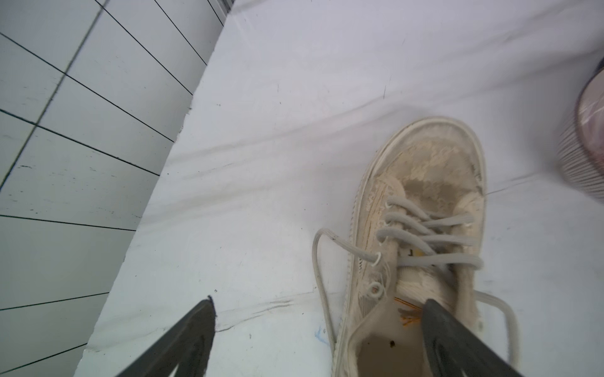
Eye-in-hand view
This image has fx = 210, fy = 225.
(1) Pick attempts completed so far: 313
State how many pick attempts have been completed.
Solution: 313 pick attempts
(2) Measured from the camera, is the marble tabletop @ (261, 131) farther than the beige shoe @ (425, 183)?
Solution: yes
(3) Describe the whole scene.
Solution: A worn off-white lace-up shoe lies on a white surface with grey marble-like veining. White panels with dark seams are on the left, and part of a ribbed, rounded object shows at the right edge. Two dark gripper fingers reach in from the bottom.
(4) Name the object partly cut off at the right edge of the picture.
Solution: It is a rounded, ribbed object that looks like a cup or small container.
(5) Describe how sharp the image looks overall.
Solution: Slightly soft and blurry.
